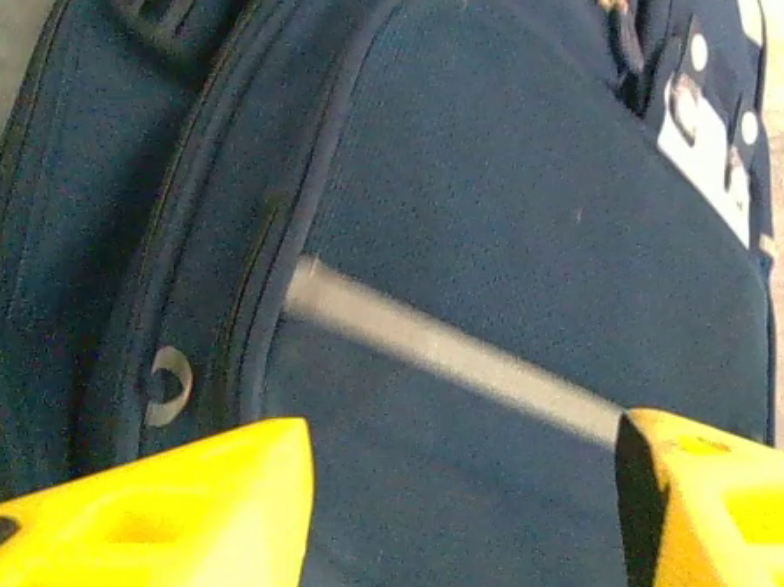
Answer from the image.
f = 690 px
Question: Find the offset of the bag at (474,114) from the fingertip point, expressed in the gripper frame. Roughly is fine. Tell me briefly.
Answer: 0.00 meters right, 0.01 meters up and 0.11 meters forward in the hand's frame.

